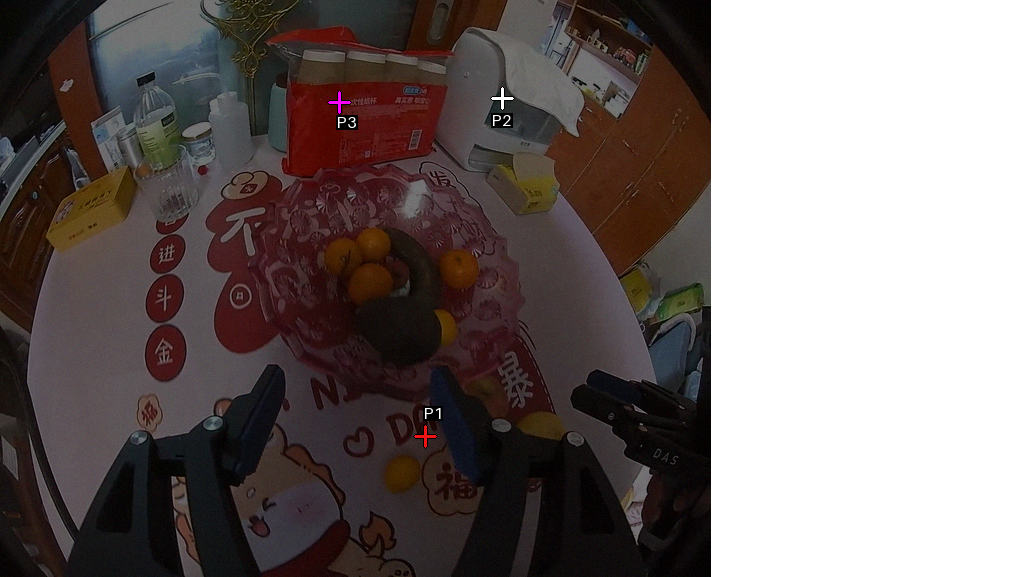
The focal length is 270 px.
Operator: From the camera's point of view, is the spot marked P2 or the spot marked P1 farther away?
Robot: the spot marked P2
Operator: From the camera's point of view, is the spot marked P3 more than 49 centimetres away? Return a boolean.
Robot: false
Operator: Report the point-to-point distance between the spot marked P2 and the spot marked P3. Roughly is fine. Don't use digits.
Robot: twenty-eight centimetres
